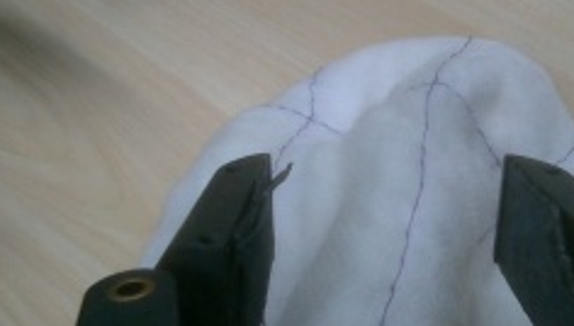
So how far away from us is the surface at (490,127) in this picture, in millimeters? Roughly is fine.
123

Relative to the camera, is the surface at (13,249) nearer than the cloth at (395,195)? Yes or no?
no

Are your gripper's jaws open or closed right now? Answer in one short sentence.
My gripper's jaws are open.

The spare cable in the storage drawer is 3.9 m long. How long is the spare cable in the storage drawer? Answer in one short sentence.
The spare cable is 3.9 m long.

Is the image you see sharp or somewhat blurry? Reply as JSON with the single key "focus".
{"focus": "somewhat blurry"}

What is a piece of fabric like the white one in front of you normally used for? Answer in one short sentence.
It is normally used for wiping or drying things.

